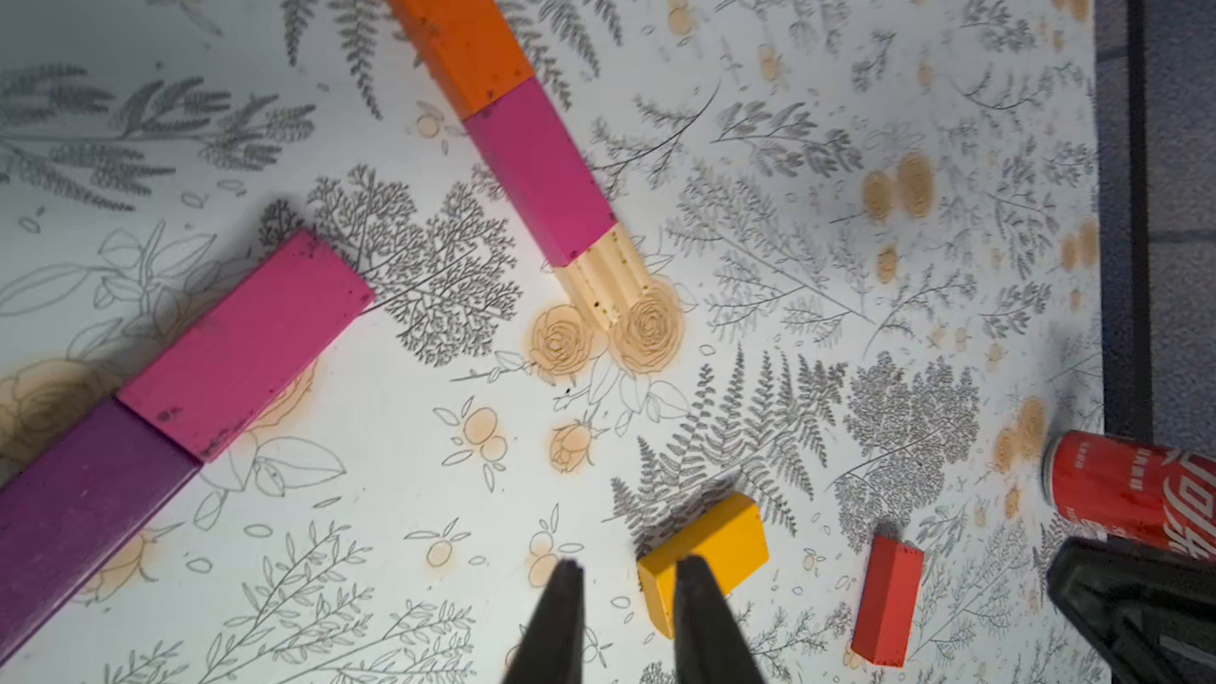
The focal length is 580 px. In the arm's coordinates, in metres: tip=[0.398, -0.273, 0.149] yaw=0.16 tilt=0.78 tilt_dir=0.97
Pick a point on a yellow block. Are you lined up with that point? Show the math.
Yellow block: at (725, 535)
Going straight down, the gripper lands at: (417, 434)
Error right in the picture ≈ 0.129 m
Error up in the picture ≈ -0.054 m
Picture right, in the arm's axes = (cos(yaw), sin(yaw)) = (cos(0.16), sin(0.16)) = (0.987, 0.159)
Picture up, in the arm's axes = (-sin(yaw), cos(yaw)) = (-0.159, 0.987)
Move = error right * picture right + error up * picture up = 0.129 * (0.987, 0.159) + (-0.054) * (-0.159, 0.987) = (0.136, -0.033) m
New position = tip + move = (0.398, -0.273) + (0.136, -0.033) = (0.534, -0.306) m
Distance to move = sqrt(0.136^2 + (-0.033)^2) = 0.140 m
Lined up (within 0.02 m)? 0.140 >= 0.02, so no
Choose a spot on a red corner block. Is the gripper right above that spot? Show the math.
Red corner block: at (895, 561)
Going straight down, the gripper lands at: (417, 434)
Error right in the picture ≈ 0.258 m
Error up in the picture ≈ -0.094 m
Picture right, in the arm's axes = (cos(yaw), sin(yaw)) = (cos(0.16), sin(0.16)) = (0.987, 0.159)
Picture up, in the arm's axes = (-sin(yaw), cos(yaw)) = (-0.159, 0.987)
Move = error right * picture right + error up * picture up = 0.258 * (0.987, 0.159) + (-0.094) * (-0.159, 0.987) = (0.270, -0.052) m
New position = tip + move = (0.398, -0.273) + (0.270, -0.052) = (0.668, -0.325) m
Distance to move = sqrt(0.270^2 + (-0.052)^2) = 0.275 m
Lined up (within 0.02 m)? 0.275 >= 0.02, so no
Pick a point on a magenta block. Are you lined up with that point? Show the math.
Magenta block: at (257, 339)
Going straight down, the gripper lands at: (417, 434)
Error right in the picture ≈ -0.048 m
Error up in the picture ≈ 0.033 m
Picture right, in the arm's axes = (cos(yaw), sin(yaw)) = (cos(0.16), sin(0.16)) = (0.987, 0.159)
Picture up, in the arm's axes = (-sin(yaw), cos(yaw)) = (-0.159, 0.987)
Move = error right * picture right + error up * picture up = -0.048 * (0.987, 0.159) + 0.033 * (-0.159, 0.987) = (-0.053, 0.025) m
New position = tip + move = (0.398, -0.273) + (-0.053, 0.025) = (0.345, -0.248) m
Distance to move = sqrt((-0.053)^2 + 0.025^2) = 0.059 m
Lined up (within 0.02 m)? 0.059 >= 0.02, so no
